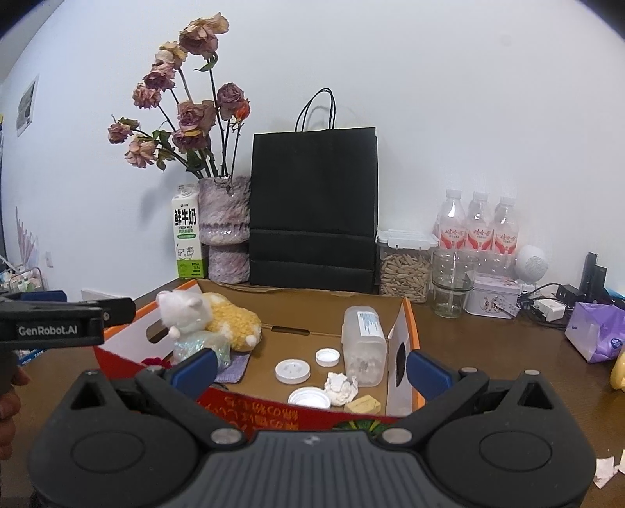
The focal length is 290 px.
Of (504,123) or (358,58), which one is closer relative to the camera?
(504,123)

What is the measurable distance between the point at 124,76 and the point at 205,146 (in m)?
0.68

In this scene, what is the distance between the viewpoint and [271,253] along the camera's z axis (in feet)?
1.93

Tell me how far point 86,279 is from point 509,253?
151.1 centimetres

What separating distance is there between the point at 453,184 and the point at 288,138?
359mm

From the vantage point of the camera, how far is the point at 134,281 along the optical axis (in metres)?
0.90

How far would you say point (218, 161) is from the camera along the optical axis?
0.58 m

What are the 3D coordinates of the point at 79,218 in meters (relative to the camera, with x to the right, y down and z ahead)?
(-0.998, -0.269, 0.914)

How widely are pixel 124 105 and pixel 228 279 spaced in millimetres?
763

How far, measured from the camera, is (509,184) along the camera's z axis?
508 millimetres

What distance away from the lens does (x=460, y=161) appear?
530 mm

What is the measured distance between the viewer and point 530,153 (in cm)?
46.9

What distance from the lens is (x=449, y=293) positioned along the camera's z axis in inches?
19.15

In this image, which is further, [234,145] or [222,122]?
[234,145]

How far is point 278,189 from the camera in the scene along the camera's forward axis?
550 mm

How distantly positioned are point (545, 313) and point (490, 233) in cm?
20.3

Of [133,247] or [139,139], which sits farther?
[133,247]

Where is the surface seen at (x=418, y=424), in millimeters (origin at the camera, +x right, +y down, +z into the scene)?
(25, 34, 61)

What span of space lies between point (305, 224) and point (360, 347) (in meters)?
0.32

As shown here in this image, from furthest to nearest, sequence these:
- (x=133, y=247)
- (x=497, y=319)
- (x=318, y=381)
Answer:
1. (x=133, y=247)
2. (x=497, y=319)
3. (x=318, y=381)

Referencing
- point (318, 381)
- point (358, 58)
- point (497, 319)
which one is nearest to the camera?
point (318, 381)

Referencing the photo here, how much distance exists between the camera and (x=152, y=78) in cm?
37.3

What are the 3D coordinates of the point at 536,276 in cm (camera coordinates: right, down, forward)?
(48.0, -1.2, 49.3)
